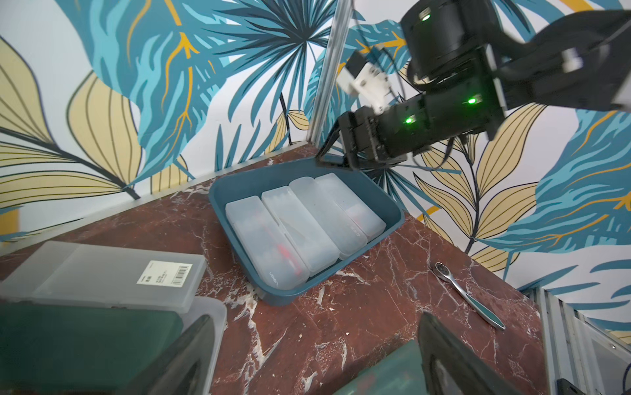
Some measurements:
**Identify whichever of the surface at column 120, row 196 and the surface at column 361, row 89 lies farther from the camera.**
surface at column 120, row 196

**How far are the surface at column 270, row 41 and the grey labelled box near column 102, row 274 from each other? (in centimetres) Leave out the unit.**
50.0

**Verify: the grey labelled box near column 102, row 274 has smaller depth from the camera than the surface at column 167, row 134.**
yes

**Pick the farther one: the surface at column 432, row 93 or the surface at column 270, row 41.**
surface at column 270, row 41

